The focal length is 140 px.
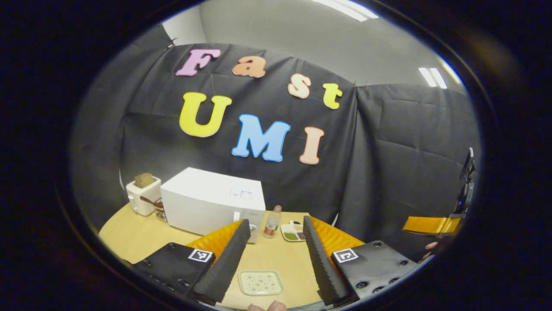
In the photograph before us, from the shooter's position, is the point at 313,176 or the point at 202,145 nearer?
the point at 202,145

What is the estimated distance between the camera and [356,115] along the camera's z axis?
111.2cm

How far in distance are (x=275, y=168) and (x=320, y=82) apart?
3.183 feet

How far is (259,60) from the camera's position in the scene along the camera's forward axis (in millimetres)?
889

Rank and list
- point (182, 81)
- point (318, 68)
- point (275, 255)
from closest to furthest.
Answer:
point (275, 255) < point (182, 81) < point (318, 68)

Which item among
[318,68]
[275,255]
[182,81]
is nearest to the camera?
[275,255]

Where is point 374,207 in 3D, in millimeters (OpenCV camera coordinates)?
(743, 423, 761)

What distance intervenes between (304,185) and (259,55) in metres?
1.342

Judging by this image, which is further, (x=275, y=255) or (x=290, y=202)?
(x=290, y=202)

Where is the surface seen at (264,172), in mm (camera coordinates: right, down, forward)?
(-85, 131, 1026)

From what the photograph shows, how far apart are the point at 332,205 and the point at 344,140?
0.711 metres

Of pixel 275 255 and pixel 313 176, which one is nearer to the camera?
pixel 275 255

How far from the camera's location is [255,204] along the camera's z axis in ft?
1.698

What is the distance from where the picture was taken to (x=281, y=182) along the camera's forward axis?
1.069 meters

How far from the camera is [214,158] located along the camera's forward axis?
90.5cm

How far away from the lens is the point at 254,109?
3.051ft

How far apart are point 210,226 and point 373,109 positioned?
1.479 m

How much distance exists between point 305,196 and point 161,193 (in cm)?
106.2

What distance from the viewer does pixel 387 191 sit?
0.710 m

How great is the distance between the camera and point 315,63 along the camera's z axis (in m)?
1.067

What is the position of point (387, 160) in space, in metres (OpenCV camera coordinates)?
(0.799, 0.026, 0.742)

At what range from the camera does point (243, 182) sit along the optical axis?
28.56 inches

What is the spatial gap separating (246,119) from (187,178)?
23.26 inches
